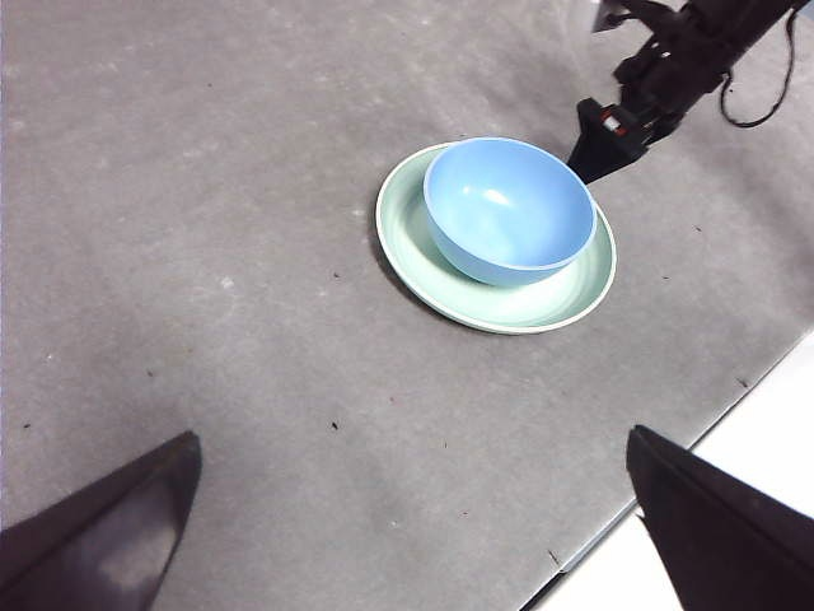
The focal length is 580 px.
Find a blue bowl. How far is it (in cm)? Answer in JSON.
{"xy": [513, 215], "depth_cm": 50.1}
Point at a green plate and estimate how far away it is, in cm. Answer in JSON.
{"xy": [555, 302], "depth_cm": 46.6}
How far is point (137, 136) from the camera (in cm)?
48.6
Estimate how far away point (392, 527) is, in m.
0.349
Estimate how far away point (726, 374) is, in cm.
45.6
